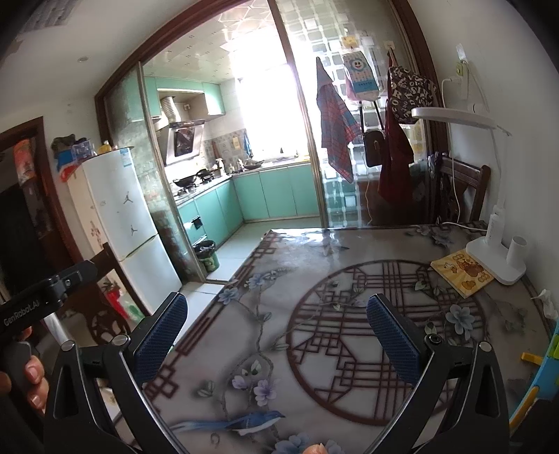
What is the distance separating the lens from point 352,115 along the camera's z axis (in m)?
0.959

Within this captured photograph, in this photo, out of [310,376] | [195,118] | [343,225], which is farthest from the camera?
[195,118]

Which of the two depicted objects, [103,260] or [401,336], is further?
[103,260]

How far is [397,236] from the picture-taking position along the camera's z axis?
61.7 centimetres

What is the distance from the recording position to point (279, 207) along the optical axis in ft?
9.603

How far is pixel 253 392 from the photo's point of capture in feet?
0.932

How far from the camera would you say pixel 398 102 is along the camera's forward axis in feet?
2.292

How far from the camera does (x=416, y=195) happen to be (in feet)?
3.358

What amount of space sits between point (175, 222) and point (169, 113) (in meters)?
1.548

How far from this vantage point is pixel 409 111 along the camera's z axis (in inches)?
26.70

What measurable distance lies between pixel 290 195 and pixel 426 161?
197.7 cm

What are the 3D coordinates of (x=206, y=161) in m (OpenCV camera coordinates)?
(-1.108, -1.085, 3.201)

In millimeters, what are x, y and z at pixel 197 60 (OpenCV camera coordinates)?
(-910, -1954, 1792)

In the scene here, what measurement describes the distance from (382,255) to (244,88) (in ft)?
10.783

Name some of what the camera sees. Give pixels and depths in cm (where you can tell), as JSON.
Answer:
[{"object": "crumpled white tissue", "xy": [545, 303]}, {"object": "white desk lamp", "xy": [496, 251]}, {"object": "yellow booklet", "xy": [461, 272]}, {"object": "flower-patterned table", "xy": [314, 279], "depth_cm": 53.6}]

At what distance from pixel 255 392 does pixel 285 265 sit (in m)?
0.389

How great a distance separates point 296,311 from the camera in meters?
0.450

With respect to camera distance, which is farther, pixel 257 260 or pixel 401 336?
pixel 257 260
